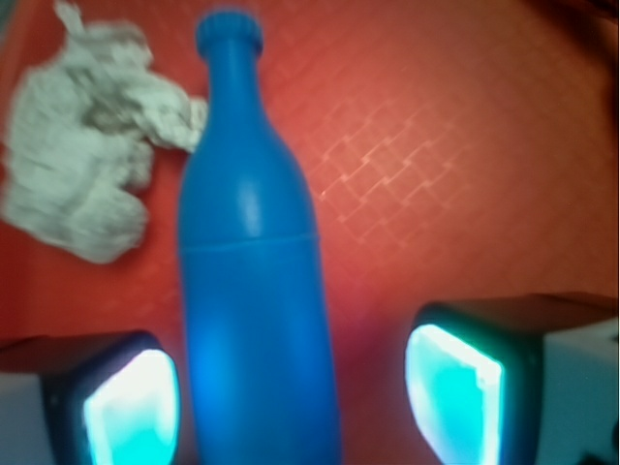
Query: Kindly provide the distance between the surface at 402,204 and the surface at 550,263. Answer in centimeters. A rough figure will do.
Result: The estimated distance from the surface at 550,263 to the surface at 402,204 is 5 centimetres.
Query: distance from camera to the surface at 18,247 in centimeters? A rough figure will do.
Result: The distance from the camera to the surface at 18,247 is 10 centimetres.
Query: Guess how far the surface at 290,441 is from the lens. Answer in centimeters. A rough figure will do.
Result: The depth of the surface at 290,441 is 6 centimetres.
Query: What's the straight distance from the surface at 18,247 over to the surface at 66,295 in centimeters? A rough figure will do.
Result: Straight-line distance, the surface at 18,247 to the surface at 66,295: 2 centimetres.
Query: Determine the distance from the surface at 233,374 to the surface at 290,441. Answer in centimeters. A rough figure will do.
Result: Measured in 3D, the distance from the surface at 233,374 to the surface at 290,441 is 2 centimetres.
